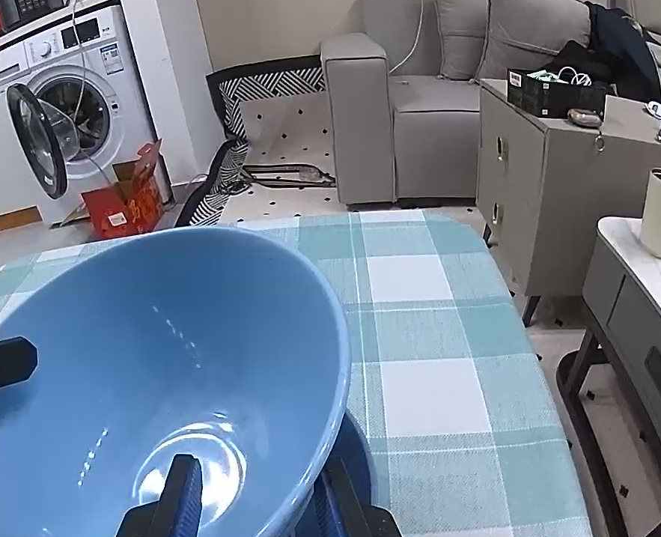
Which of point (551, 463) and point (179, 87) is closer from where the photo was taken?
point (551, 463)

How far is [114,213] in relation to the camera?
56.35 inches

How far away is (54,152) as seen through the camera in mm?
1246

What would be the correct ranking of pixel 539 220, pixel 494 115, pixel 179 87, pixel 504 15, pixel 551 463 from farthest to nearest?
pixel 179 87 → pixel 504 15 → pixel 494 115 → pixel 539 220 → pixel 551 463

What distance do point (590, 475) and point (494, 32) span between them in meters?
1.425

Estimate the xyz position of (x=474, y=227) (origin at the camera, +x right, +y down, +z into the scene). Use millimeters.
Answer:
(458, -142, 1407)

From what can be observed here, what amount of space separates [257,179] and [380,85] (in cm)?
74.9

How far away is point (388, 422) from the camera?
30.9cm

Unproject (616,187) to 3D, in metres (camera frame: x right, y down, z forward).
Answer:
(0.562, -0.183, 0.766)

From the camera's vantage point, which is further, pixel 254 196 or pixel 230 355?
pixel 254 196

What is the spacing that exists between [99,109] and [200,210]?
1.843 feet

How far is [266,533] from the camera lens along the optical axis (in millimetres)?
90

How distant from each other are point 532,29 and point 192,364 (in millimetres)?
1675

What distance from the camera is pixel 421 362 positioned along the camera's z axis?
1.167 feet

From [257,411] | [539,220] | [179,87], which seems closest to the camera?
[257,411]

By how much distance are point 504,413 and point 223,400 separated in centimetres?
21.5

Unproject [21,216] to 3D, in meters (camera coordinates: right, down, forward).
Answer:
(-1.454, -0.317, 1.843)

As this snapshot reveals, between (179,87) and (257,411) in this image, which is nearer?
(257,411)

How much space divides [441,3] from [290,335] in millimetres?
1811

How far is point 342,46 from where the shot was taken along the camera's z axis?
143.5 centimetres

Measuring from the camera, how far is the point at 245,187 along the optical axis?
1800mm

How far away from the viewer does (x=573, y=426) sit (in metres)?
0.781

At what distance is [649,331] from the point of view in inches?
21.98
